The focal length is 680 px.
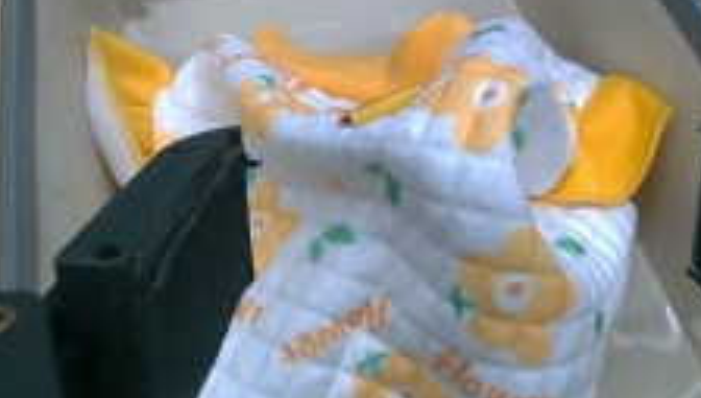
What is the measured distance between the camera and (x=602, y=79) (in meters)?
0.228

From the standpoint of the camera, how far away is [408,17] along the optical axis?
30.1 centimetres

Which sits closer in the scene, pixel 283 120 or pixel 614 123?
pixel 283 120

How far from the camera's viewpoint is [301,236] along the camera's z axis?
197 millimetres

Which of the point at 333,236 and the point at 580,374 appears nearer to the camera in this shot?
the point at 580,374

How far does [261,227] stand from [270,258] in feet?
0.049

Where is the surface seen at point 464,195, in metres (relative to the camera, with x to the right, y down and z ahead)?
(0.025, -0.001, 0.148)

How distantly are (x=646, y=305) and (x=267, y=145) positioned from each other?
0.468 feet

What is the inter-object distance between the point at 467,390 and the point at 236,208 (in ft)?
0.294

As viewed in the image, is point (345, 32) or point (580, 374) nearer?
point (580, 374)

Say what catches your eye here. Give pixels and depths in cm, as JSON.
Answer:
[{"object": "flowered quilted cloth", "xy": [414, 305], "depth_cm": 16.8}]

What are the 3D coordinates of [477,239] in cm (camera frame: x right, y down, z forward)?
(2.8, 0.9, 14.9)

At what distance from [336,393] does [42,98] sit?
11.1 centimetres

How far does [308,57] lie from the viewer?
24.3 centimetres

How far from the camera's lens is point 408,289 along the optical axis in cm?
17.1

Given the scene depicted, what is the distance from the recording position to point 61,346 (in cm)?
7.0

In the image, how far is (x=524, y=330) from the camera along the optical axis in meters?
0.152

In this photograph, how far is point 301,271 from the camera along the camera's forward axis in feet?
0.617
